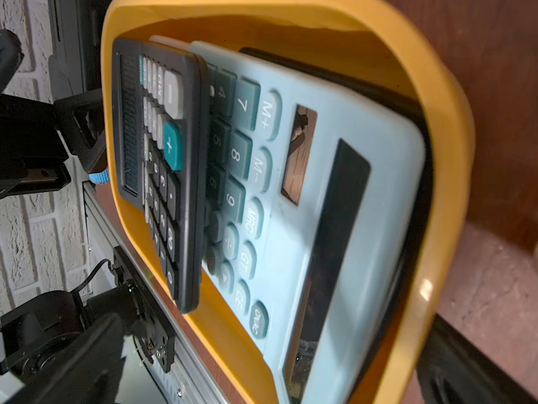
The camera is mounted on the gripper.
### How far should you strafe to line up with the light blue calculator @ (357, 251)?
From here, 21 mm right.

### To aim at the light blue calculator @ (357, 251), must I shift up or down in what my camera sees?
The answer is up.

